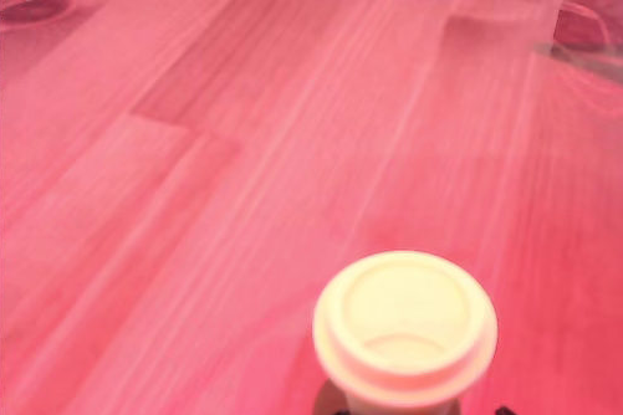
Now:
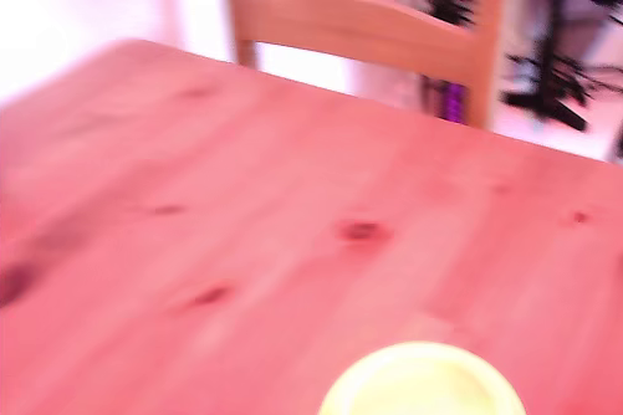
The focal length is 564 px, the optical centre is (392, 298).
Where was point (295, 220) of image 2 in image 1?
out of view
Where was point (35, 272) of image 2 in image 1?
out of view
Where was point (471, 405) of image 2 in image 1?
moved
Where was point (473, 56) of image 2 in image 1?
out of view
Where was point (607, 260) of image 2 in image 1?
[430, 25]
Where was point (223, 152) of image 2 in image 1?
out of view
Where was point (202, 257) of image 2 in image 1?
out of view
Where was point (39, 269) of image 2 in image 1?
out of view
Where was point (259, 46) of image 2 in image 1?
out of view
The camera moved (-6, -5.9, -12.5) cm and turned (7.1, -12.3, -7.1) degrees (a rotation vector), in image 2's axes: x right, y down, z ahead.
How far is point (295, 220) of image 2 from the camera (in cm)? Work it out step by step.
Match in image 1: out of view, so can't triangulate
Estimated depth ≈ 42.6 cm
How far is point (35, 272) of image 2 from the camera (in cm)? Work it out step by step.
Match in image 1: out of view, so can't triangulate
Estimated depth ≈ 39.8 cm
